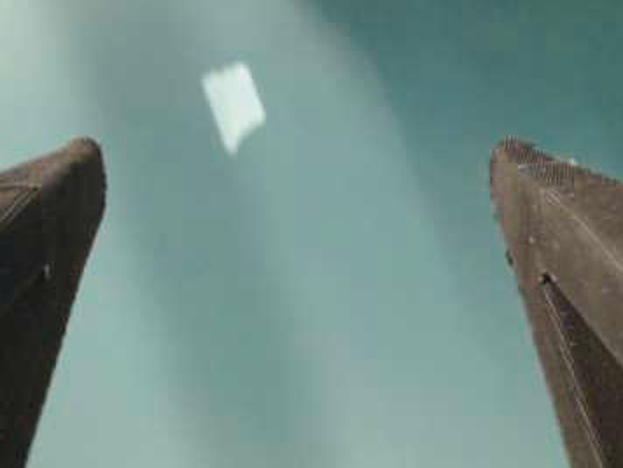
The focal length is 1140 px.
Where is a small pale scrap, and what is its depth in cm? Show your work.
Position in the image: (230, 88)
Opposite edges: (223, 69), (246, 135)
Size in the image = √((246 - 223)² + (135 - 69)²) = 70 px
Actual size ≈ 1.7 cm
Distance from the camera = focal length · actual size / size in the image = 1140 · 1.7 / 70 = 27.7 cm
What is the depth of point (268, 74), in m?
0.28
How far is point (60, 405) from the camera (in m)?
0.28
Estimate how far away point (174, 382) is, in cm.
28.2
